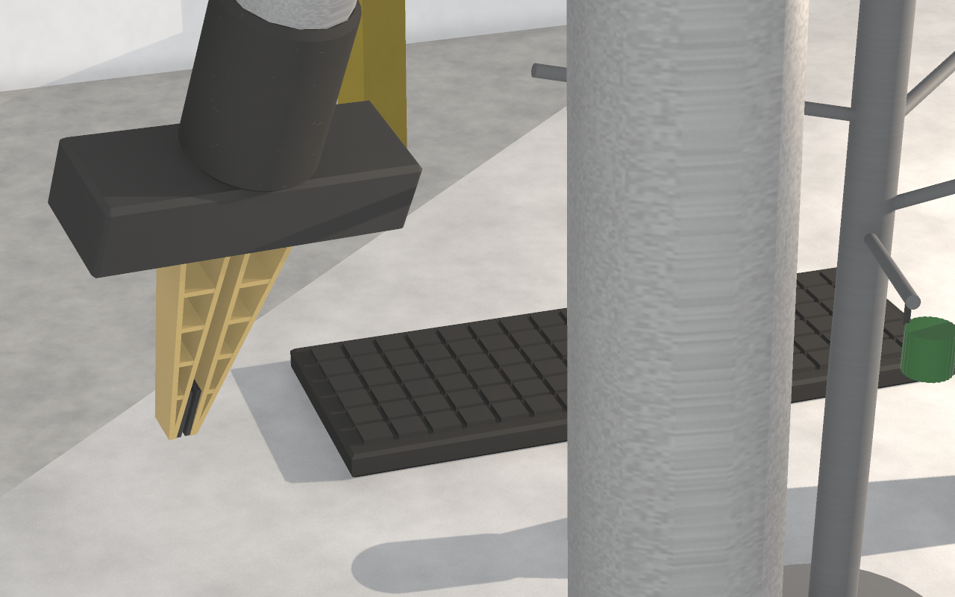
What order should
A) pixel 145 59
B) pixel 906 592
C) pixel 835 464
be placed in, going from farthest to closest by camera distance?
1. pixel 145 59
2. pixel 906 592
3. pixel 835 464

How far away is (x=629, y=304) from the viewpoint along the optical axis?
0.430 metres

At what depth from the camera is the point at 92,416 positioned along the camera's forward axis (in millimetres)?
2454

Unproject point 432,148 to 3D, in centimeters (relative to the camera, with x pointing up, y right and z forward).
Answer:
(23.3, -7.0, 321.7)

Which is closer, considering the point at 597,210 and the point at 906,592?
the point at 597,210

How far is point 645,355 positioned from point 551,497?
0.644 meters

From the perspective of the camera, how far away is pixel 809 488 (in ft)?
3.543

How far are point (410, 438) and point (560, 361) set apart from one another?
116 mm

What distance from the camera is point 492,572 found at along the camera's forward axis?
3.308 feet

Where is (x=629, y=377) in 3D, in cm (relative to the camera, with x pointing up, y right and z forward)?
(-1.7, 3.2, 43.7)

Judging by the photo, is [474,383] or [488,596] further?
[474,383]

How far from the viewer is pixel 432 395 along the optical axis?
113.7cm

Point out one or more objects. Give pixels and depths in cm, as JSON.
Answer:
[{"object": "cap", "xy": [928, 349], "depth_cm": 75.5}]

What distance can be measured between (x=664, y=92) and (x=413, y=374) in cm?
75.3

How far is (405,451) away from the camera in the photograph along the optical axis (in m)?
1.089

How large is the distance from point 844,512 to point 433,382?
31.5cm

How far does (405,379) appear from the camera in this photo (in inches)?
45.27

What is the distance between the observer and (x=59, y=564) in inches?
39.91
